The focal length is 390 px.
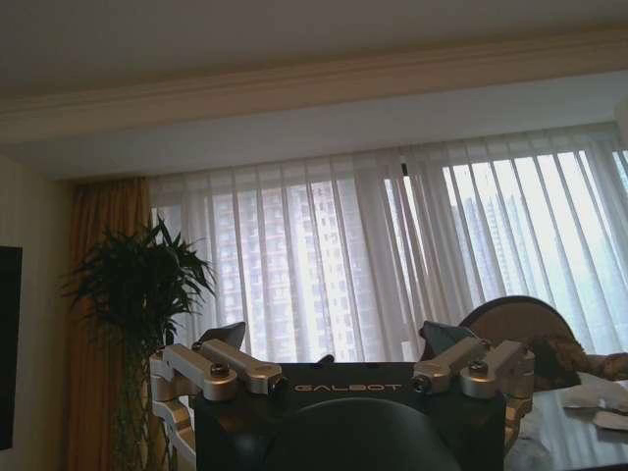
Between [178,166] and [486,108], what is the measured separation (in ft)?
6.809

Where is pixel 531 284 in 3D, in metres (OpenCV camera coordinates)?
(1.567, 0.324, 2.792)

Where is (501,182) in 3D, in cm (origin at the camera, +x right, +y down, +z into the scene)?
(145.1, -44.7, 299.9)

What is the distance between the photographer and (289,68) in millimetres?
2132

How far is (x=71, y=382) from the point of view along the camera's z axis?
2449mm

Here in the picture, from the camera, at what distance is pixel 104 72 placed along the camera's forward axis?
197.8 centimetres

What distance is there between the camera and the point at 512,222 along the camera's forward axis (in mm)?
2913

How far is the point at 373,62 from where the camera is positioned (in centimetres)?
214.8

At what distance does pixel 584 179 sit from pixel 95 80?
3424 millimetres

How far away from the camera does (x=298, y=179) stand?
2.978 metres

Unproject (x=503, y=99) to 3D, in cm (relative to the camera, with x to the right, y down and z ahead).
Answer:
(114.3, -84.9, 233.3)

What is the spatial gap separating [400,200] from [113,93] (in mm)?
2017

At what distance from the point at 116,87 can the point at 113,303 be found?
1171 millimetres

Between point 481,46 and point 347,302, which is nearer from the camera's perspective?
point 481,46

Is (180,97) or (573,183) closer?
(180,97)

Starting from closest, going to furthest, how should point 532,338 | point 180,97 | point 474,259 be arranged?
point 532,338 → point 180,97 → point 474,259

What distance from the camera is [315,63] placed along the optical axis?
2136mm

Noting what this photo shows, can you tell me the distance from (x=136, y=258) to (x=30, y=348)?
984mm

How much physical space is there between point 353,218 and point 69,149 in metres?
1.883

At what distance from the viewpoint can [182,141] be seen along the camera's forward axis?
7.672 ft

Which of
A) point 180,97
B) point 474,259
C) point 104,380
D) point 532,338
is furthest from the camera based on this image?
point 474,259

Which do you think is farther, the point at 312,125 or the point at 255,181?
the point at 255,181

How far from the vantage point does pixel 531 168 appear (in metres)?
3.025
